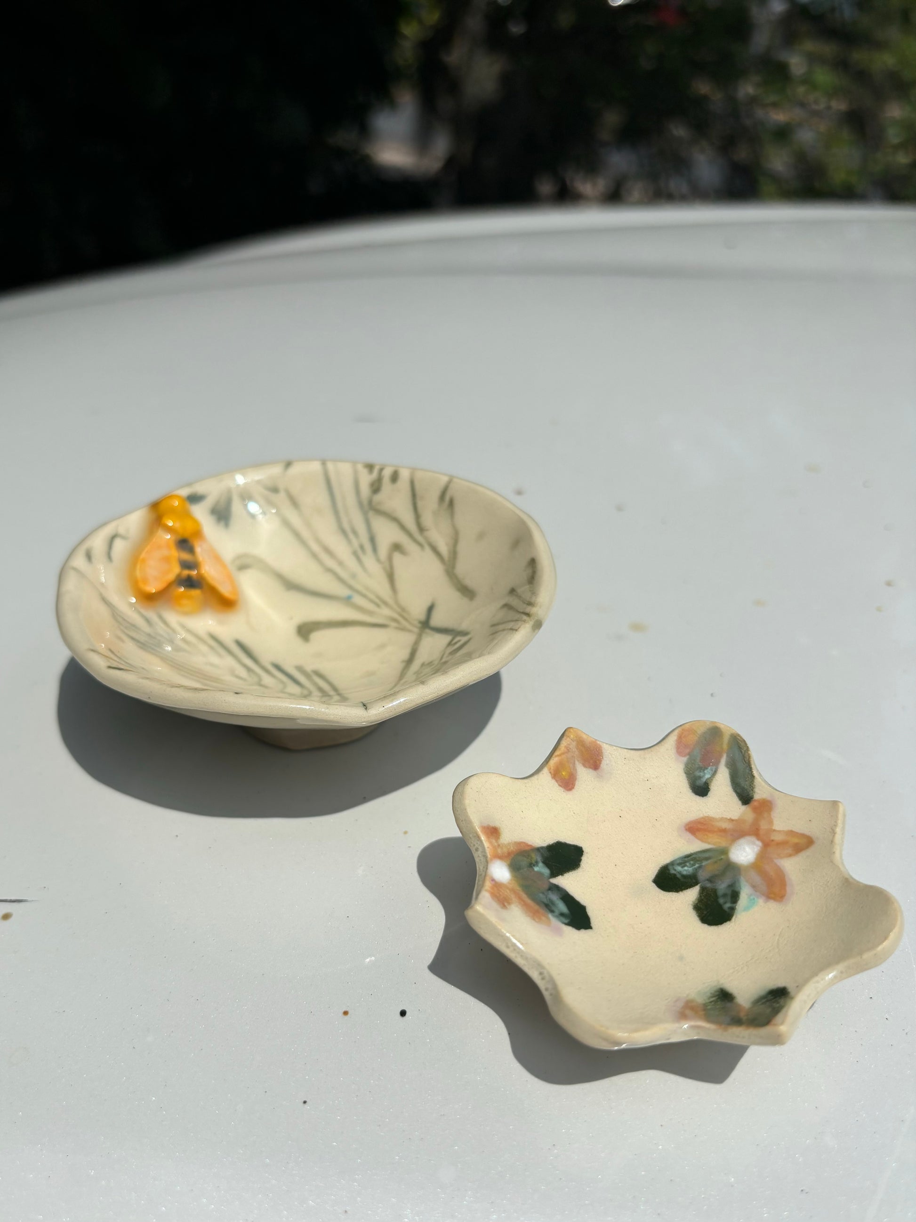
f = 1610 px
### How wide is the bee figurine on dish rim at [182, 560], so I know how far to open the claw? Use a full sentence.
Side to side, the width of the bee figurine on dish rim at [182, 560] is about 2.5 centimeters.

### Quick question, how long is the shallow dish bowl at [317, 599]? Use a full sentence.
Lengthwise, the shallow dish bowl at [317, 599] comes in at around 11.2 centimeters.

